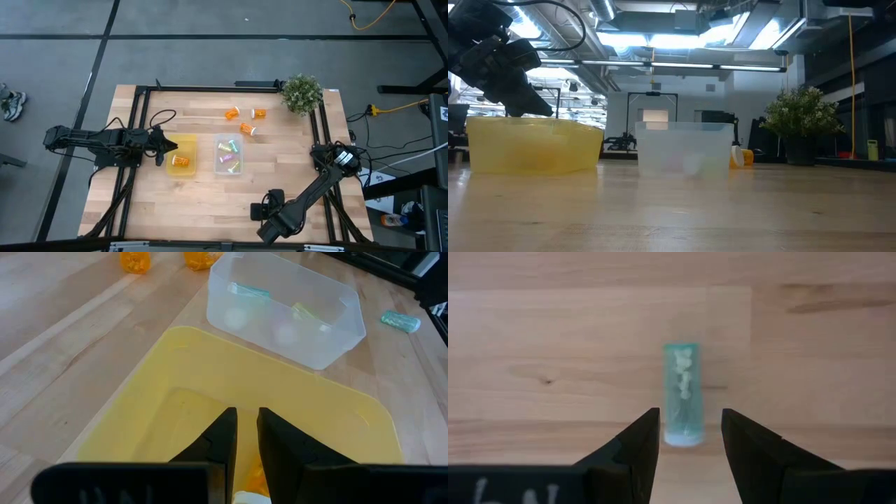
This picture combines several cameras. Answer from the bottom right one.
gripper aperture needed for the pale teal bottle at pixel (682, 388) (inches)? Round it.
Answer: About 1 in
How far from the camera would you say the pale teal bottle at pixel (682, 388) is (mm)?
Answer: About 155 mm
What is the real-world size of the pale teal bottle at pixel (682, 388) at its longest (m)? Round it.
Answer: About 0.07 m
